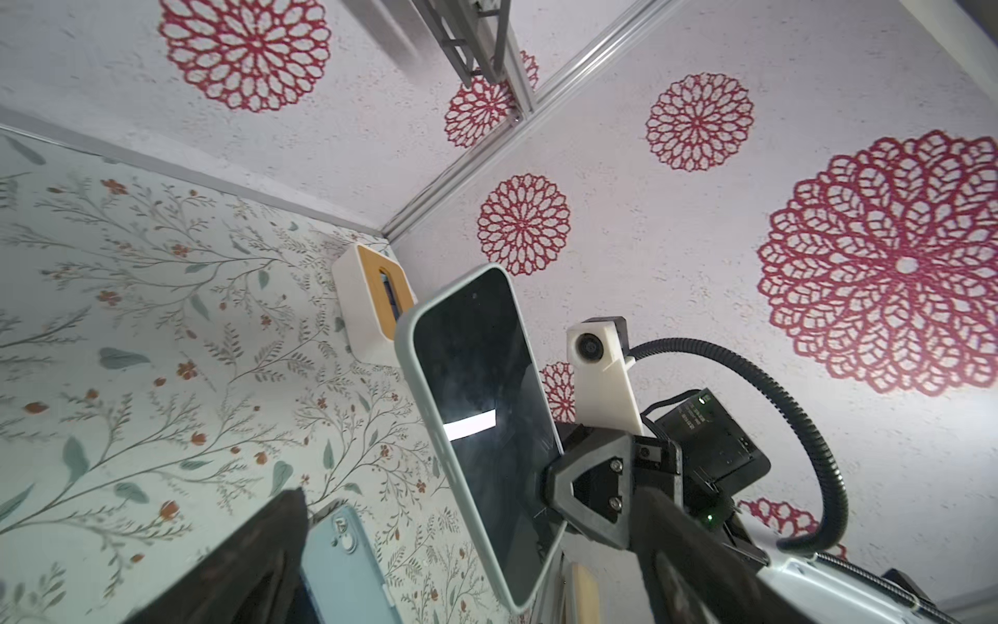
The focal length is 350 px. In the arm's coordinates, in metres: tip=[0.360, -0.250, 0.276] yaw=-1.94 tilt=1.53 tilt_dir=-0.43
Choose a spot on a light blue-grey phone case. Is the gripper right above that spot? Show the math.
Light blue-grey phone case: pixel (407, 323)
Where the gripper would land: below the image
Gap right in the image: about -0.030 m
Gap up in the image: about 0.054 m
Image right, in the arm's axes = (cos(yaw), sin(yaw)) = (cos(-1.94), sin(-1.94)) = (-0.361, -0.933)
Image up, in the arm's axes = (-sin(yaw), cos(yaw)) = (0.933, -0.361)
Move = gap right * image right + gap up * image up = -0.030 * (-0.361, -0.933) + 0.054 * (0.933, -0.361) = (0.061, 0.008) m
Target = tip + move = (0.360, -0.250) + (0.061, 0.008) = (0.421, -0.242) m
Length of the move = sqrt(0.061^2 + 0.008^2) = 0.062 m
Lined up (within 0.02 m)? 0.062 >= 0.02, so no
